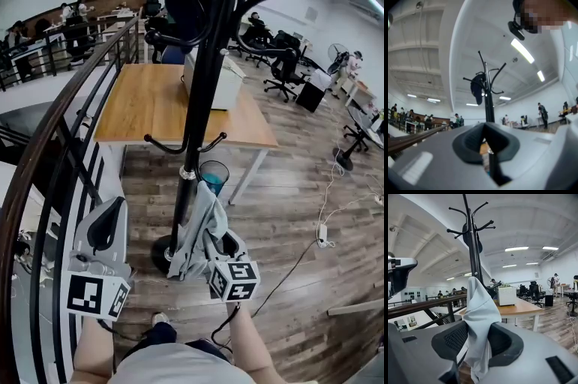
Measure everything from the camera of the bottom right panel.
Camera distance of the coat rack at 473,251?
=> Maybe 10.1 in.
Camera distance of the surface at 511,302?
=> Maybe 32.1 in.
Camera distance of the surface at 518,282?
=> Maybe 213.1 in.
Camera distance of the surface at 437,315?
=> Maybe 144.0 in.
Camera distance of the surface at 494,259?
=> Maybe 178.5 in.
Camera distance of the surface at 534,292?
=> Maybe 88.2 in.
